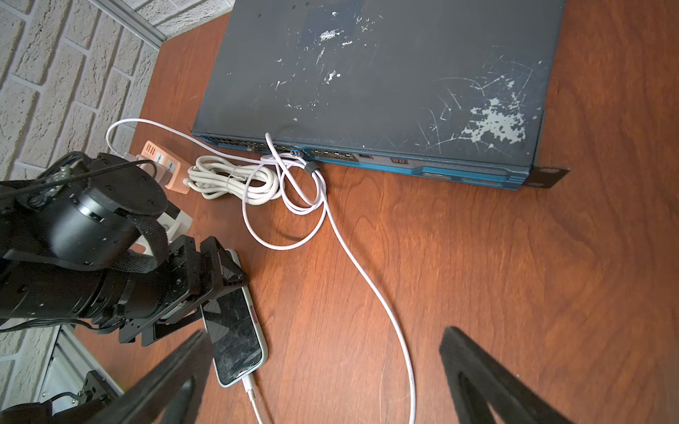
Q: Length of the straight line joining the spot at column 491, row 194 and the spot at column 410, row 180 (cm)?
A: 7.4
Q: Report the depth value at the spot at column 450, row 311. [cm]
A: 21.1
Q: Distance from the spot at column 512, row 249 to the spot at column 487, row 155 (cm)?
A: 7.9
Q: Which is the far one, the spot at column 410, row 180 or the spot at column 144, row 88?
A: spot at column 144, row 88
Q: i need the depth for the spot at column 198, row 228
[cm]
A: 40.0
